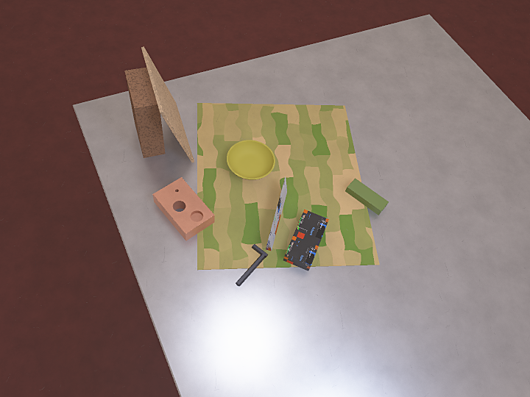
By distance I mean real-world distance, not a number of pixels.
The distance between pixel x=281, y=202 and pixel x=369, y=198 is 17.9 centimeters.
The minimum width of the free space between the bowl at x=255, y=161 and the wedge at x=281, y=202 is 3.6 centimeters.
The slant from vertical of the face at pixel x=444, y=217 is 90°.
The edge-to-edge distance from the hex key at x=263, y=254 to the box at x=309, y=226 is 2.9 centimeters.
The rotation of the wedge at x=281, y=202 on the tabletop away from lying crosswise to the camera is 76°.
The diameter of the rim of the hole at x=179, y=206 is 2.4 centimeters.
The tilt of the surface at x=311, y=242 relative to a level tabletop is 0°.
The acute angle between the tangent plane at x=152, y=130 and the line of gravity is 0°.
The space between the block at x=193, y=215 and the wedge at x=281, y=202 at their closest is 10.6 centimeters.
